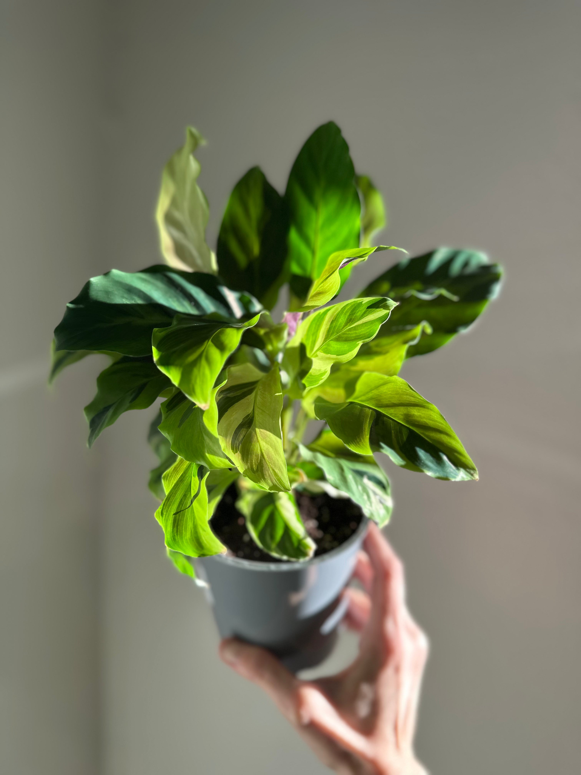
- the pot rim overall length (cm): 12.4
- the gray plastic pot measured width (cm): 10.6
